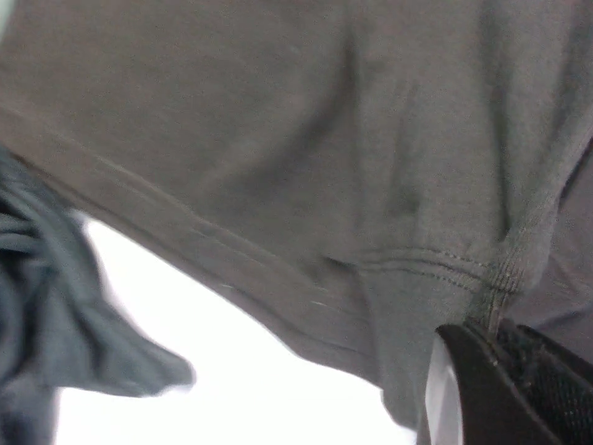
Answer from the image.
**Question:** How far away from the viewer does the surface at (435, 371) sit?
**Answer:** 0.118 m

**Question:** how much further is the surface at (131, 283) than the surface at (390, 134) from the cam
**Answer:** 0.049 m

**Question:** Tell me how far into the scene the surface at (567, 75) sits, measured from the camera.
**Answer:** 0.198 m

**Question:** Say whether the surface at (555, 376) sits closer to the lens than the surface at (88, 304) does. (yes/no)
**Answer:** Yes

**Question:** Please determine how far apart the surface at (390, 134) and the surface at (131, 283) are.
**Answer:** 0.142 m

